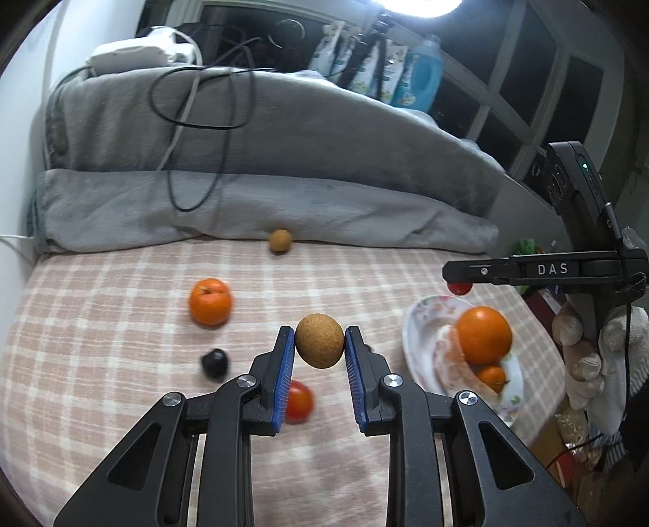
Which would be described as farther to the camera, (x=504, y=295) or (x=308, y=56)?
(x=308, y=56)

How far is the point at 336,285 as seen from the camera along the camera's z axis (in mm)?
290

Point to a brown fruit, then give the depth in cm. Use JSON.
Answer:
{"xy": [319, 341], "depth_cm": 11.1}

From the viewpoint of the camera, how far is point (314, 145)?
0.965 feet

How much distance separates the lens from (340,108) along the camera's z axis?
26.4 centimetres

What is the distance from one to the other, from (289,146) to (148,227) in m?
0.20

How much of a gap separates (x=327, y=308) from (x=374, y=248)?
151mm

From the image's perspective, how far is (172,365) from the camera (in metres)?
0.17

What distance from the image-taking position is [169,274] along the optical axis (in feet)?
0.75

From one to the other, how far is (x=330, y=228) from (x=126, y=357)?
27.6 centimetres

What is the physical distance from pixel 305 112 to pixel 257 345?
0.26m

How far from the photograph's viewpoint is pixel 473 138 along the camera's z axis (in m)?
1.17

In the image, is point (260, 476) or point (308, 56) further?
point (308, 56)

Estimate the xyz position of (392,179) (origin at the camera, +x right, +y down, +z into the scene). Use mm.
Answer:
(115, -142, 365)

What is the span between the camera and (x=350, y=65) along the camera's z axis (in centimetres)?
35.3

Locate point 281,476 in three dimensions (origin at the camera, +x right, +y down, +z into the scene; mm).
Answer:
(-27, 144, 129)

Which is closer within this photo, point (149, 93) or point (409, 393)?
point (409, 393)

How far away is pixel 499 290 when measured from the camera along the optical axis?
1.316 feet
